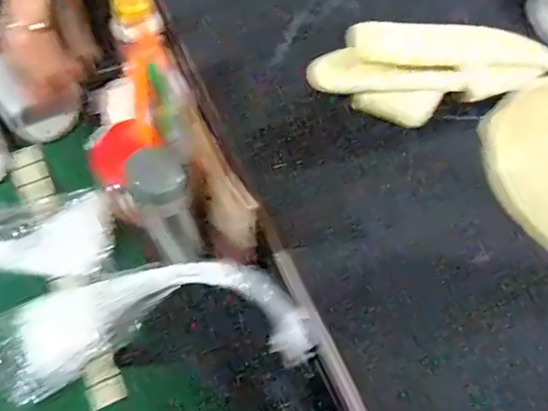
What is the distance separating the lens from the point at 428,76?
2.160 ft

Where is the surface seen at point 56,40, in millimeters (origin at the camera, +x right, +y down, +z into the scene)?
(-305, -229, 809)

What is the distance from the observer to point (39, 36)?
0.790 metres

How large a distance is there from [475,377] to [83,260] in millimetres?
576

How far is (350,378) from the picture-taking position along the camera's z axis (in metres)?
0.585

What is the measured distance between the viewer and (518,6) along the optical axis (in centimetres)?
78.6

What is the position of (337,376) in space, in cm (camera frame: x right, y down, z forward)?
(6.9, 18.5, 59.2)

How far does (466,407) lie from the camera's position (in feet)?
1.757

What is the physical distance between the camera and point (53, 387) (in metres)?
0.684

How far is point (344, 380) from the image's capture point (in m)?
0.589

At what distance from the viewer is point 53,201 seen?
0.788m

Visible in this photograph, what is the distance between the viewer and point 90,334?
714mm

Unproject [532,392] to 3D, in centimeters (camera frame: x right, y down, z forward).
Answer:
(23.6, 17.2, 49.9)
